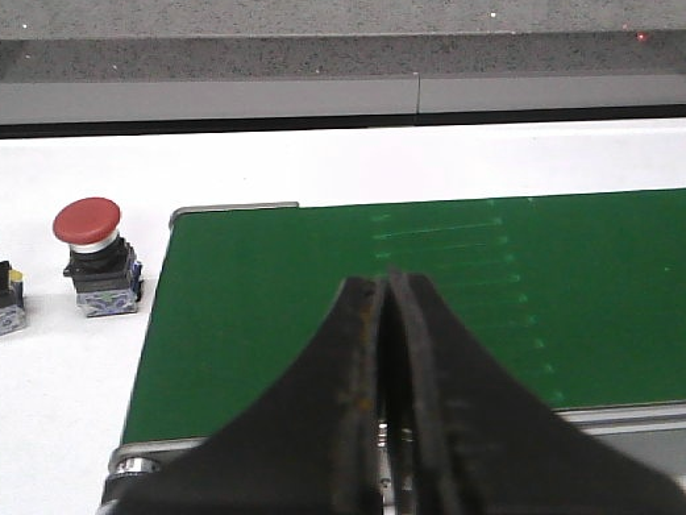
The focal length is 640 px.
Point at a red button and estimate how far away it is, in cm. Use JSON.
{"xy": [86, 221], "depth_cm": 38.9}
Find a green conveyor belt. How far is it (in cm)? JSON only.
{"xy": [657, 297], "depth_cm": 35.1}
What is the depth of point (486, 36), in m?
0.538
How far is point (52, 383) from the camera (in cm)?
38.7
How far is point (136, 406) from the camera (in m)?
0.299
